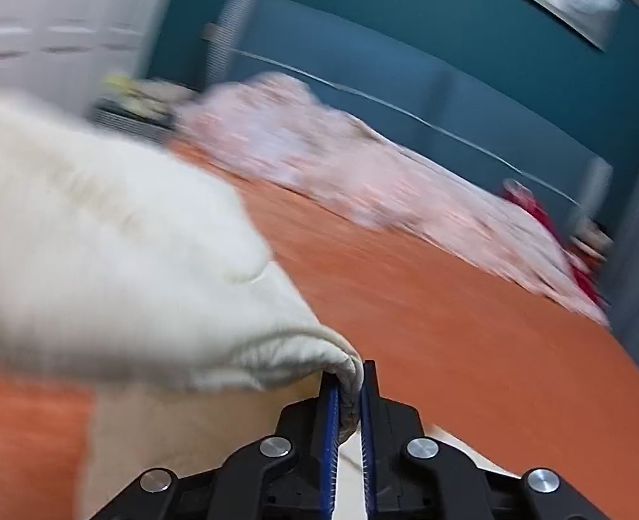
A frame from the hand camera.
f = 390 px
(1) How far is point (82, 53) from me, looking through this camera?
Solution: Approx. 112.6 centimetres
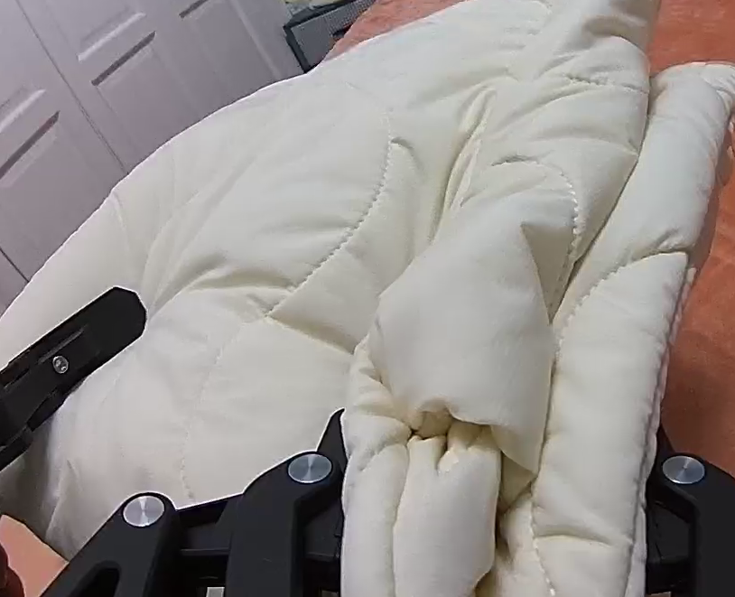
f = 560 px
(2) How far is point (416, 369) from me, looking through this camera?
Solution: Approx. 7.8 centimetres
